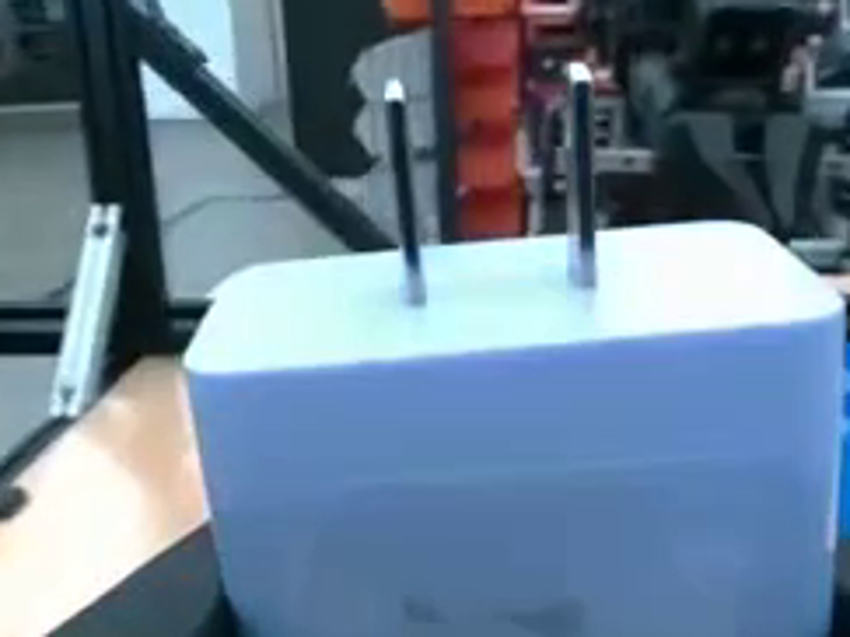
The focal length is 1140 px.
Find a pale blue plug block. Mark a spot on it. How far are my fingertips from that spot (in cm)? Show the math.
Where the fingertips would meet: pixel (514, 565), depth ≈ 10.9 cm
Pale blue plug block: pixel (522, 568), depth ≈ 8.0 cm
Forward = object depth - fingertip depth = 8.0 - 10.9 = -2.9 cm
Right of the fingertips ≈ -0.2 cm
Down from the fingertips ≈ -0.5 cm
Straight-line distance = √(forward² + right² + down²) = √((-2.9)² + (-0.2)² + (-0.5)²) = 2.9 cm
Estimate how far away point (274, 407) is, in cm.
7.8
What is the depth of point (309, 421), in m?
0.08
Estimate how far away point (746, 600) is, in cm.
8.1
